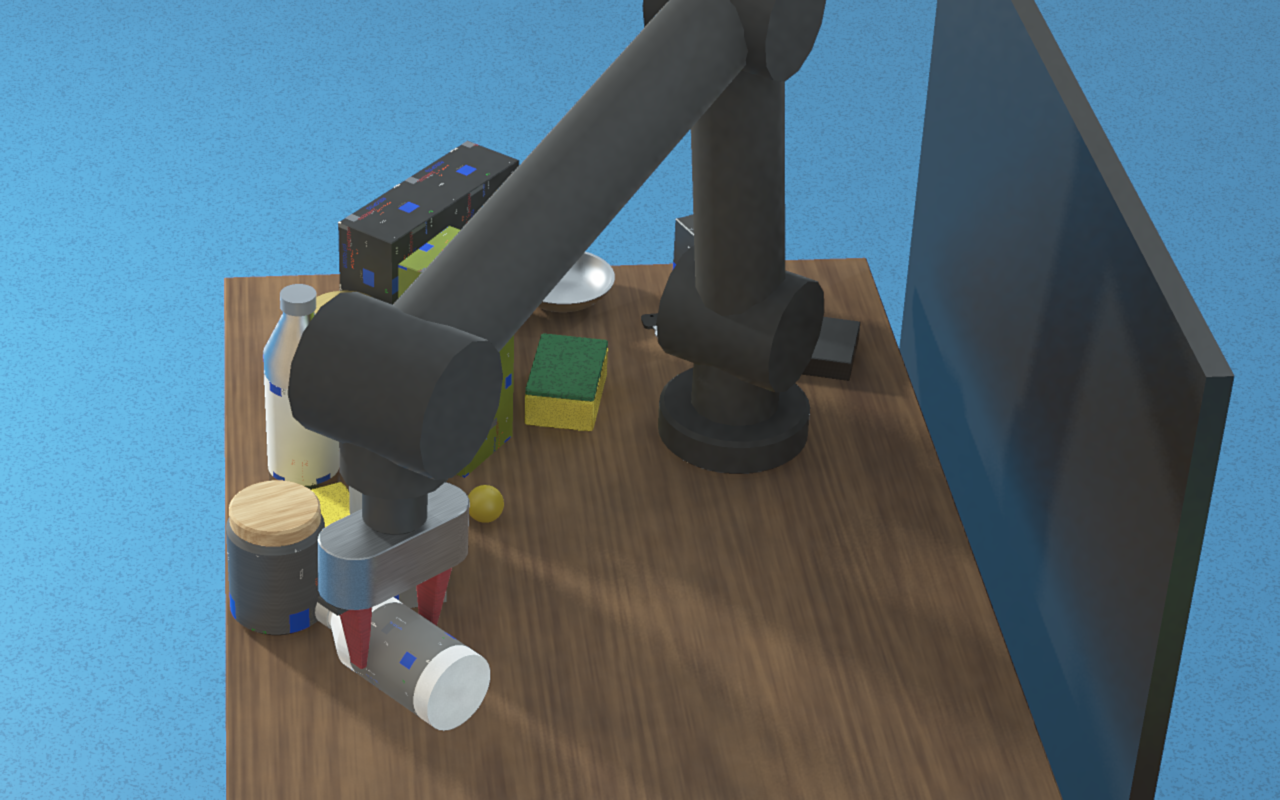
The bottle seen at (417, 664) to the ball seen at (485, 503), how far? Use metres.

~0.37 m

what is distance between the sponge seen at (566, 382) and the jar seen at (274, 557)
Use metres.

~0.40 m

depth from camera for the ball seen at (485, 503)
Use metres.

~2.38 m

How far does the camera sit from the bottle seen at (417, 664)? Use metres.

~2.03 m

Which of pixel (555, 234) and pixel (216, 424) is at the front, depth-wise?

Pixel (555, 234)

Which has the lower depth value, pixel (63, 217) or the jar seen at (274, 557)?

The jar seen at (274, 557)

